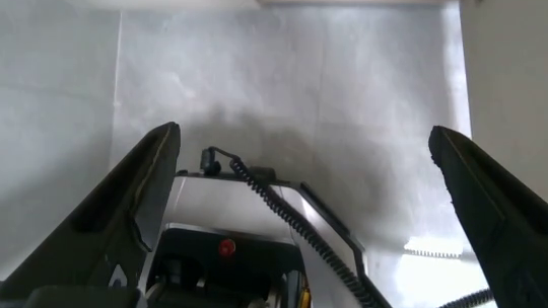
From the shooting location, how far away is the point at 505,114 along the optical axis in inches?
15.83

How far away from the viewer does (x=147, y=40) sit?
0.854 metres

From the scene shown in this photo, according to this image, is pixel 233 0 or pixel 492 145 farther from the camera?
pixel 233 0

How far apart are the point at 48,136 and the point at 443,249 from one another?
89.3 cm

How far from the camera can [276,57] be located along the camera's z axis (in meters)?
0.774

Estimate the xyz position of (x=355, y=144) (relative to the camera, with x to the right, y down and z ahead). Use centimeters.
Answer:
(18.4, -2.2, 74.1)

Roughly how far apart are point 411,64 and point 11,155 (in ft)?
2.732

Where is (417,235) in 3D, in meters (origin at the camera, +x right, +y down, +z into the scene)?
(0.317, 0.180, 0.729)

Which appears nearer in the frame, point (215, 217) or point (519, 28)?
point (519, 28)

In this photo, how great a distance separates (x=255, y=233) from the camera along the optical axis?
1.824 ft

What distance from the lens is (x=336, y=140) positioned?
752mm

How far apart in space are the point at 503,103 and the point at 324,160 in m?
0.408

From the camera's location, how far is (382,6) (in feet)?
2.288

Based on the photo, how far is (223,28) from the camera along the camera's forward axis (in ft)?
2.628

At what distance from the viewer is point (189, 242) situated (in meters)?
0.587

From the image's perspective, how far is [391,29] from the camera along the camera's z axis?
2.301ft

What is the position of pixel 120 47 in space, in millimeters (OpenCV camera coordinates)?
(-403, -282, 874)

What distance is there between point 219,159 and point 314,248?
0.258 metres

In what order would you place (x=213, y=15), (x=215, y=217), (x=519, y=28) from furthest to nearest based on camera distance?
(x=213, y=15) → (x=215, y=217) → (x=519, y=28)

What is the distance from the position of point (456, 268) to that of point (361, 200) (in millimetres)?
247

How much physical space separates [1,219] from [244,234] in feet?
1.620

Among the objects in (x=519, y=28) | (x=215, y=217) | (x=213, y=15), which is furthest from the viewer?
(x=213, y=15)
